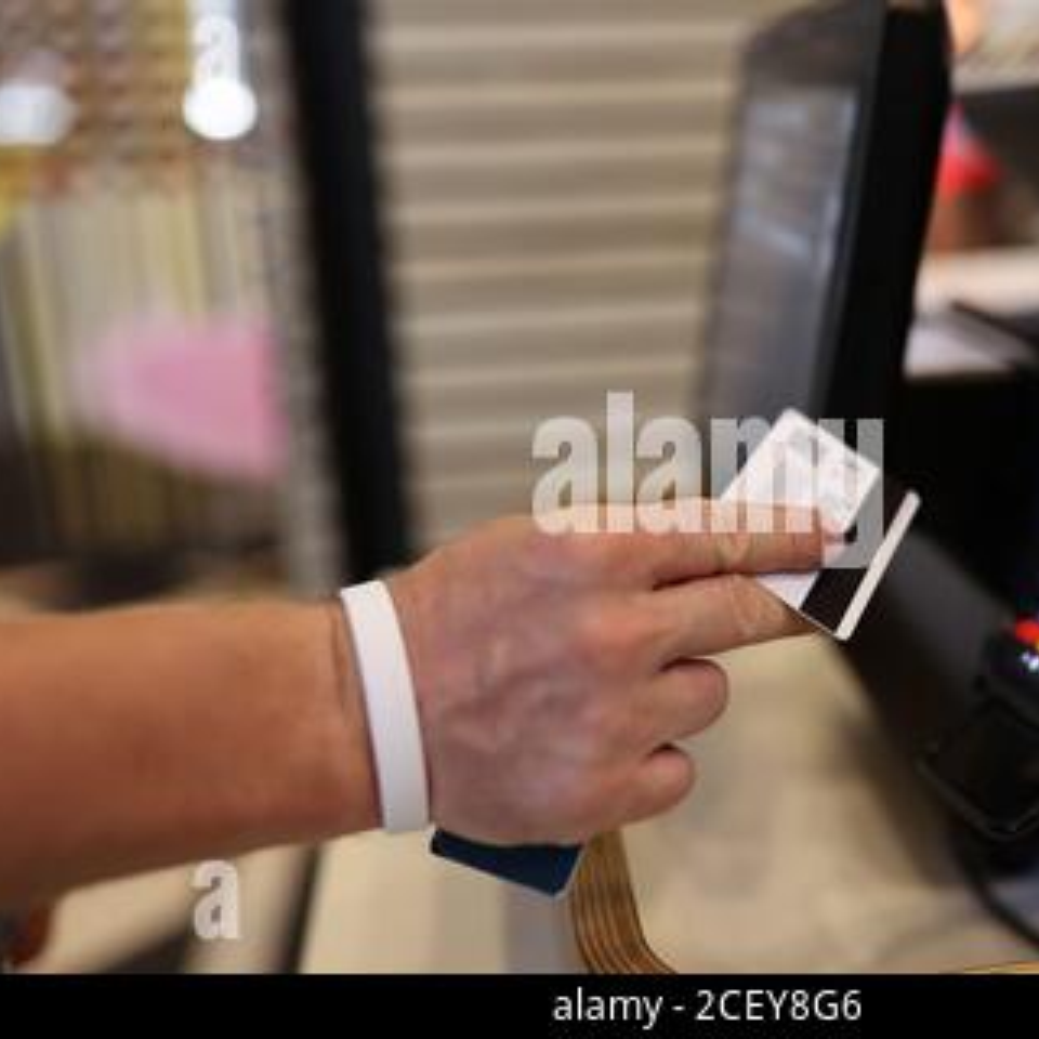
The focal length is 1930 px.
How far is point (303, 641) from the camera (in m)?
0.493
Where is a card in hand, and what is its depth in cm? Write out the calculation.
Location: (842, 504)
Edge pixels: (790, 413), (862, 615)
Size in the image = √((862 - 790)² + (615 - 413)²) = 214 px
Physical size ≈ 5.9 cm
Depth = focal length · physical size / size in the image = 1930 · 5.9 / 214 = 53.2 cm
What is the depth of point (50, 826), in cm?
47.2
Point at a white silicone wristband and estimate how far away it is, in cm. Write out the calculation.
Location: (388, 706)
Edge pixels: (368, 582), (410, 829)
Size in the image = √((410 - 368)² + (829 - 582)²) = 251 px
Physical size ≈ 6.3 cm
Depth = focal length · physical size / size in the image = 1930 · 6.3 / 251 = 48.4 cm
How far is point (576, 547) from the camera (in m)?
0.490
